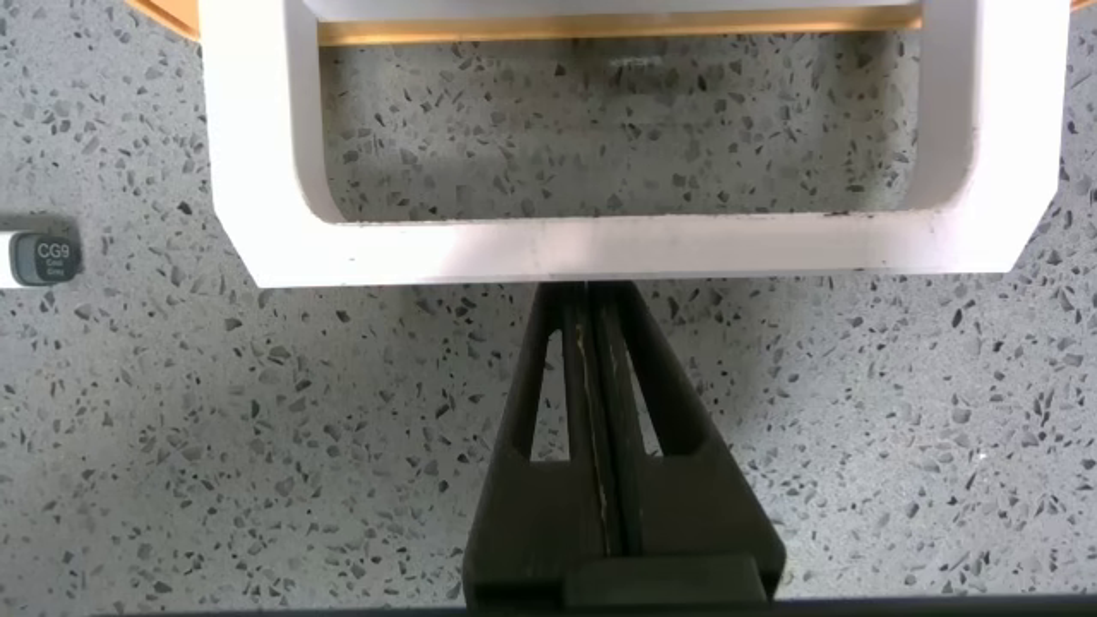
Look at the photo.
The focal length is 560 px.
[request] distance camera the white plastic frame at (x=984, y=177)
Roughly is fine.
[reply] approximately 4 inches
